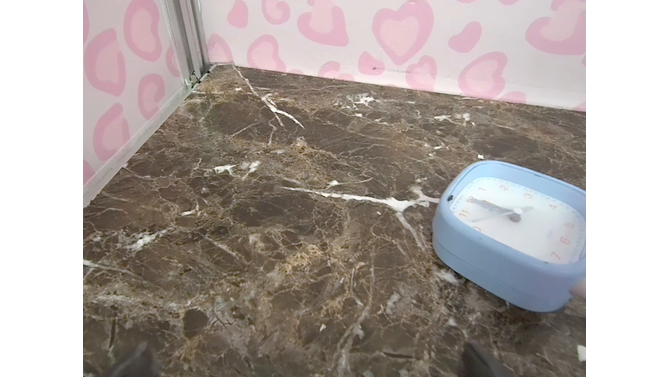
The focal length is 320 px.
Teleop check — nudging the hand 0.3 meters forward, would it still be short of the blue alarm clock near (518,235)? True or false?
false
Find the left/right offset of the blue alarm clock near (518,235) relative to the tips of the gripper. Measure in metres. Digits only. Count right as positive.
0.141
